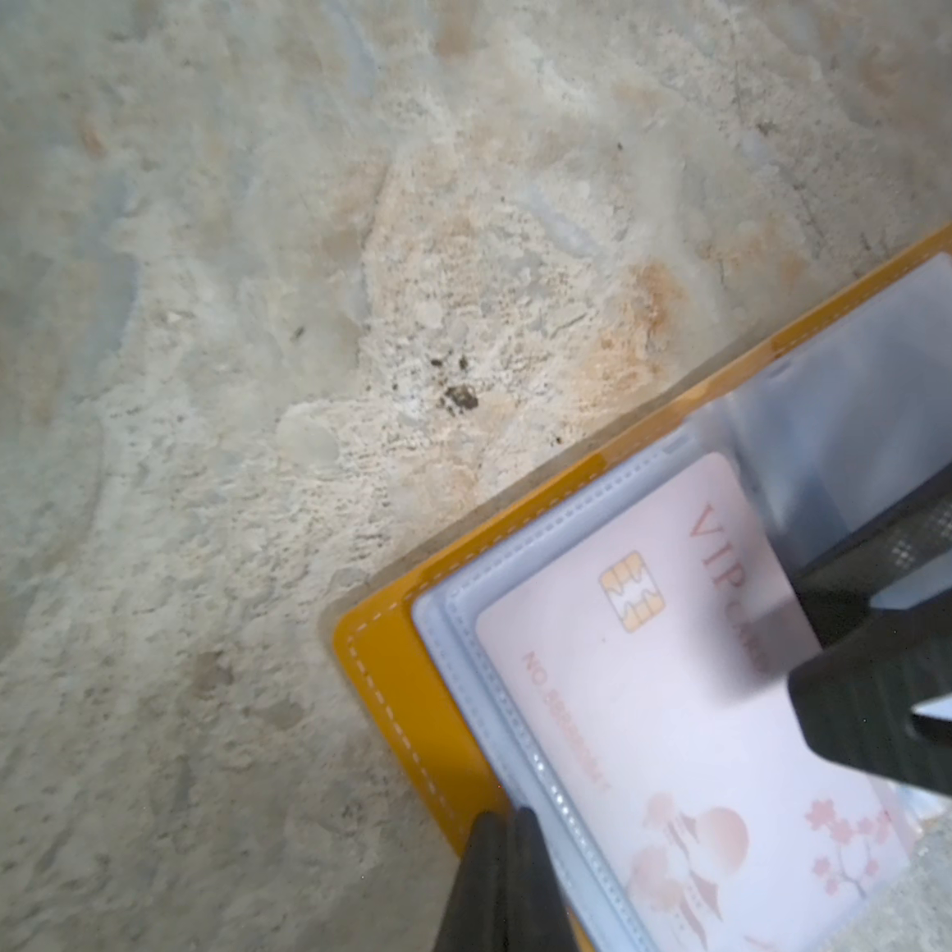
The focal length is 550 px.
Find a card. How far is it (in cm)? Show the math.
Position in the image: (643, 644)
Edges: (594, 533), (823, 936)
Span in the image = sqrt((823 - 594)**2 + (936 - 533)**2) = 464 px
True span ~ 8.6 cm
Depth = focal length * true span / span in the image = 550 * 8.6 / 464 = 10.2 cm
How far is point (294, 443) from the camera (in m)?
0.09
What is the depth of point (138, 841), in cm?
8.7
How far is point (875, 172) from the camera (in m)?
0.13
